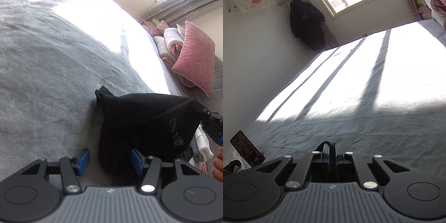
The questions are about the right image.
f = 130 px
[request] How far does the camera sit from the phone seen at [247, 147], in metres? A rough figure will do.
[reply] 0.4 m
[request] Would you say the spot at [328, 20] lies more than 4.4 m from where the camera is? Write 1 for yes and 0 for no.
[reply] 0
[request] I'd like to know the distance between the spot at [308, 8] and the phone seen at [247, 147]. Give it in metres. A rough figure will do.
[reply] 2.5 m
[request] From the camera's point of view, is the dark coat seen at [309, 23] more than 3 m away? Write 1 for yes and 0 for no.
[reply] 0
[request] What depth does the camera see the spot at [308, 8] at, in metres? A rough figure will do.
[reply] 1.9 m
[request] How much is the distance from the spot at [437, 121] to the dark coat seen at [309, 23], in metres? A rough figure will do.
[reply] 2.5 m
